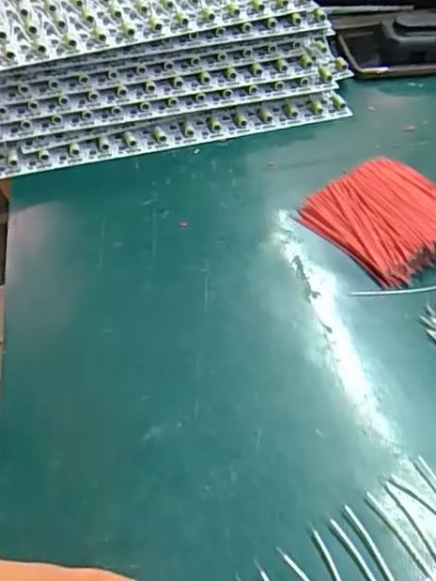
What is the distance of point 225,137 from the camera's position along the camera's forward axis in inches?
18.04

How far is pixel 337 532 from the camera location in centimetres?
26.5

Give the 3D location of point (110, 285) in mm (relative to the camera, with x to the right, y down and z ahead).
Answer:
(-66, -4, 359)

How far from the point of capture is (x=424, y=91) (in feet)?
1.65

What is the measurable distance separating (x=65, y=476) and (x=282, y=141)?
0.29 meters

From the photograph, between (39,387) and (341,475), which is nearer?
(341,475)

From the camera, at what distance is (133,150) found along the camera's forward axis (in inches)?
17.47

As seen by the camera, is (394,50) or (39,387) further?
(394,50)

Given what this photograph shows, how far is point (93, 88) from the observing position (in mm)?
439

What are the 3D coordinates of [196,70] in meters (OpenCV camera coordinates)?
(-0.017, -0.179, 0.453)

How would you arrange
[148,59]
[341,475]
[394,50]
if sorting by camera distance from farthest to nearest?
1. [394,50]
2. [148,59]
3. [341,475]

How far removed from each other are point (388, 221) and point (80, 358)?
20.9 cm

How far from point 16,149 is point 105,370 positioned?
0.21 m

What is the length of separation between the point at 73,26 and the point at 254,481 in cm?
36.7

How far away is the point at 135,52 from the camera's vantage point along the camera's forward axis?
0.43m

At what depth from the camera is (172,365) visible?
1.050ft

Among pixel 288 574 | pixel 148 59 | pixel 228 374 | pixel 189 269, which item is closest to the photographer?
pixel 288 574

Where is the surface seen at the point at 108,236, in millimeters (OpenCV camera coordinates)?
(-73, -37, 383)

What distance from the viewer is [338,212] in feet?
1.25

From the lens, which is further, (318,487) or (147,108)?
(147,108)

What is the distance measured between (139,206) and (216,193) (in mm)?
56

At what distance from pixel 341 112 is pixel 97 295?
26.3 centimetres

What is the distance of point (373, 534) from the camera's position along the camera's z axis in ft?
0.87
